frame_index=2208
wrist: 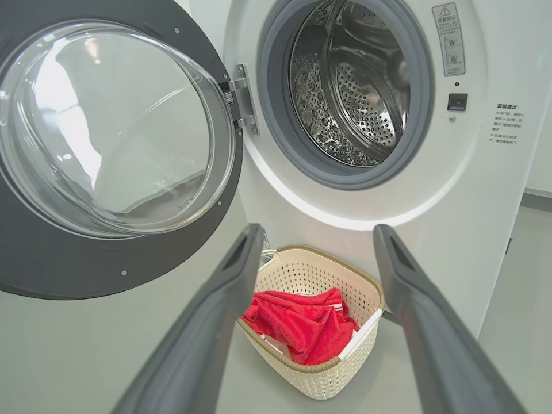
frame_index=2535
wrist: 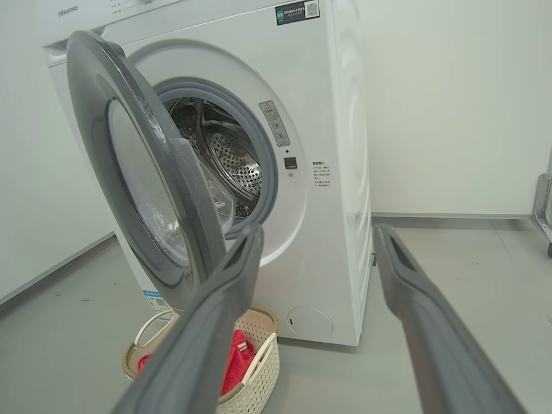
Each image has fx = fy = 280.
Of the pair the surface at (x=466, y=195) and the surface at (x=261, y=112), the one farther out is the surface at (x=466, y=195).
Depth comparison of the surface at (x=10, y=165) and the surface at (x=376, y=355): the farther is the surface at (x=10, y=165).
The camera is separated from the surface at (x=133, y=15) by 0.506m.
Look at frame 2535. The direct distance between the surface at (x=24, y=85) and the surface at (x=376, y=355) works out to 1.496m.
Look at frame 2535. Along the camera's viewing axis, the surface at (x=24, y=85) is 1.123m out.
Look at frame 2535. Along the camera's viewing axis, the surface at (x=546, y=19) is 0.671m out.
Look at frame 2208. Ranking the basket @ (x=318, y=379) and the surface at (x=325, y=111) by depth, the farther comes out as the surface at (x=325, y=111).
